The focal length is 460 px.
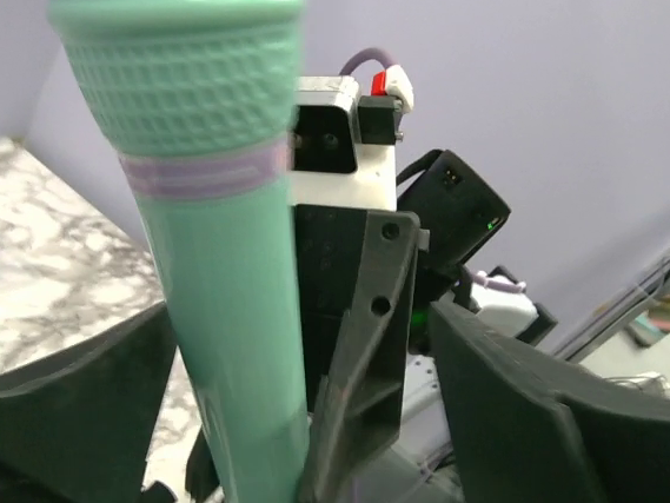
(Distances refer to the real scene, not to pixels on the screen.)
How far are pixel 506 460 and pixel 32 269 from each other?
77.1cm

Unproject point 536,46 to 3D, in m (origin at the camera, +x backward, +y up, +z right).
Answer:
(-0.671, 0.297, 0.292)

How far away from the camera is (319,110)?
0.669 feet

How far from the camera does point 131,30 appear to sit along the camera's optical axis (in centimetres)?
6.8

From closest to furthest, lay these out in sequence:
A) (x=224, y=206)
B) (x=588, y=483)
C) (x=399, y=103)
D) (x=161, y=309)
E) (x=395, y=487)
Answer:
(x=588, y=483) → (x=224, y=206) → (x=161, y=309) → (x=399, y=103) → (x=395, y=487)

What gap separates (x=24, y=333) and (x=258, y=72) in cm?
67.0

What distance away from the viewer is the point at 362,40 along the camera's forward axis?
0.730m

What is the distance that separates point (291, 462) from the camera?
13.6 cm

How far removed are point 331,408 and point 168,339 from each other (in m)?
0.060

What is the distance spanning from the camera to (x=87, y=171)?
911 millimetres

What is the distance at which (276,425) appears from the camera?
0.410ft

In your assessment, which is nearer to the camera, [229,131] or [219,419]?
[229,131]

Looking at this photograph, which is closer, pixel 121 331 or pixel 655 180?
pixel 121 331

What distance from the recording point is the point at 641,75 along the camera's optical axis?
0.645 metres

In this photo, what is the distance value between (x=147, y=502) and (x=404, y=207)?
21.0 centimetres

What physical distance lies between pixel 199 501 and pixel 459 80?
0.701 metres

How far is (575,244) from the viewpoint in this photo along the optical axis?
73.1cm

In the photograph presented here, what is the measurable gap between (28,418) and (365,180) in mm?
178

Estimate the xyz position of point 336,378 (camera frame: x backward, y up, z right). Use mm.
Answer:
(-166, -46, 0)

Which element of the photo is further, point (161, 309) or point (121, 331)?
point (161, 309)

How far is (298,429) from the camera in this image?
135 mm

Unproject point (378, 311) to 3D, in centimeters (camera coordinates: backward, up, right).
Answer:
(-18.8, -2.4, 1.8)

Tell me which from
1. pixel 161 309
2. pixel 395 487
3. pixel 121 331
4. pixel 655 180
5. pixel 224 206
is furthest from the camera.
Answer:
pixel 395 487
